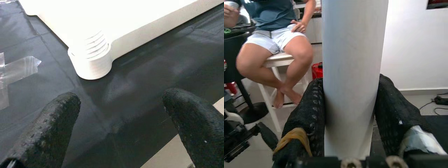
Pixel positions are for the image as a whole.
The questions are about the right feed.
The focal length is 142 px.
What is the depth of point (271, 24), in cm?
94.3
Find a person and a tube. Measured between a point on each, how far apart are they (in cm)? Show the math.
Person: at (276, 32), depth ≈ 95.8 cm
Tube: at (353, 69), depth ≈ 6.6 cm
Gap across the image ≈ 53.3 cm
Depth gap = 95.8 - 6.6 = 89.2 cm
Distance = √(gap across the image² + depth gap²) = √(53.3² + 89.2²) = 103.9 cm
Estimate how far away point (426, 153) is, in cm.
6.2
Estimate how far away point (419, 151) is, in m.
0.064
